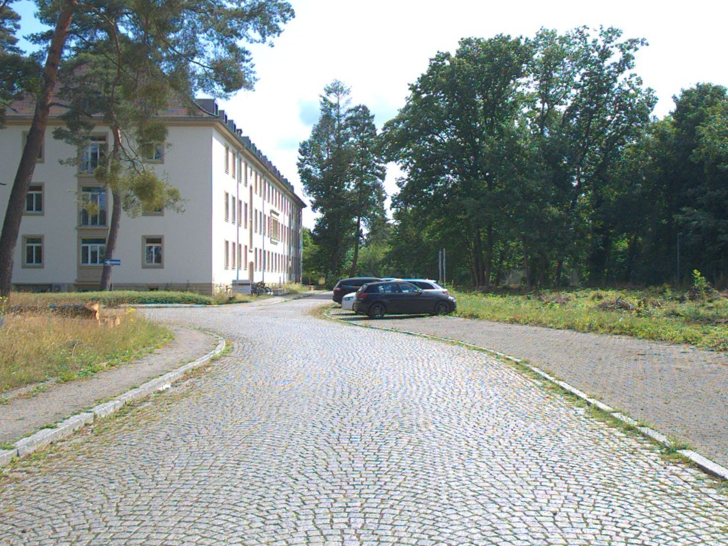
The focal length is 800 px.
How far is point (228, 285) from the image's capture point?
204 ft

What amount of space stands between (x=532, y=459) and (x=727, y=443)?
7.29ft

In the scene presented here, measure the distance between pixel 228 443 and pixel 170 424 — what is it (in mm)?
1395

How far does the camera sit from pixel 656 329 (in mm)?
20943

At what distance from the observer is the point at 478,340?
21809mm

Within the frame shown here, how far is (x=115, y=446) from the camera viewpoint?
24.6ft

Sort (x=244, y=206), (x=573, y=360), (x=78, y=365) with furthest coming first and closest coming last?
(x=244, y=206)
(x=573, y=360)
(x=78, y=365)

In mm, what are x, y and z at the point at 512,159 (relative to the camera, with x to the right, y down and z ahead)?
(12671, -9215, 68120)

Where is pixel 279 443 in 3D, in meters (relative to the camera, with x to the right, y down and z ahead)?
(-0.78, 1.50, 7.42)

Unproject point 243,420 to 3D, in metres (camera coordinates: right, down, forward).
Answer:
(-1.31, 1.54, 8.77)

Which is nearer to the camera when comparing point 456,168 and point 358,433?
point 358,433

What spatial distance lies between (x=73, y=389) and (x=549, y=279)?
70.2 metres

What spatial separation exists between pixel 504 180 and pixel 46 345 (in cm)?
5780

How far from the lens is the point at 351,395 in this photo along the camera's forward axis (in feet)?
34.8

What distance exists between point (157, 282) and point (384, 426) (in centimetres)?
5087

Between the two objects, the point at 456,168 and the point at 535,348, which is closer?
the point at 535,348

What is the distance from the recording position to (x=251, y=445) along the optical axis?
740 cm

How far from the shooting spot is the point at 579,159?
239 feet

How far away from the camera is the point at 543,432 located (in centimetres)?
826

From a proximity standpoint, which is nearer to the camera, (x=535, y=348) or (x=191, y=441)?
(x=191, y=441)

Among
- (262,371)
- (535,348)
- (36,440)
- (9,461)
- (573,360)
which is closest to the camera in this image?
(9,461)

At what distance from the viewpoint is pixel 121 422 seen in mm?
9075

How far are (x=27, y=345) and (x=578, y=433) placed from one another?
882 cm
